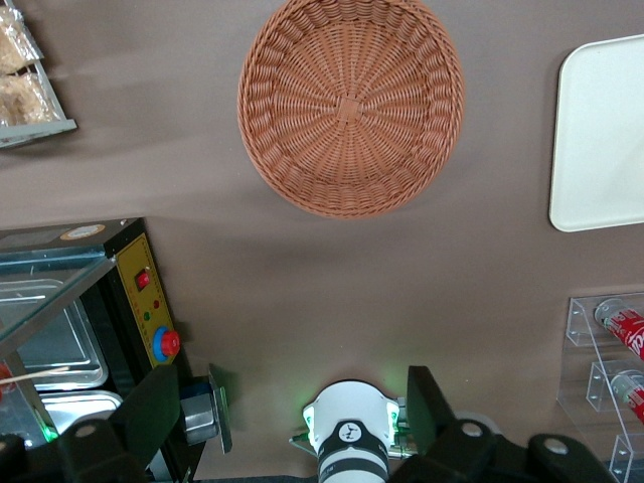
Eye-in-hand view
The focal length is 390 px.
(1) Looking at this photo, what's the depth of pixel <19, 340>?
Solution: approx. 36.1 cm
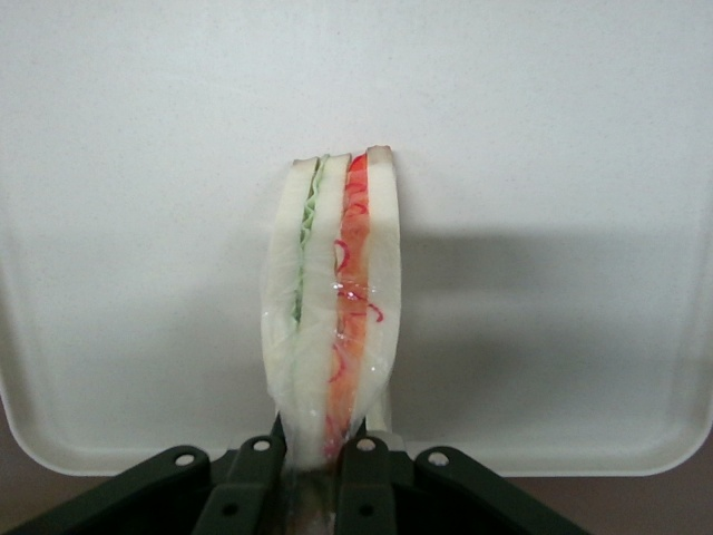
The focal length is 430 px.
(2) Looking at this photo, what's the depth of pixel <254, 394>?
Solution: approx. 23.8 cm
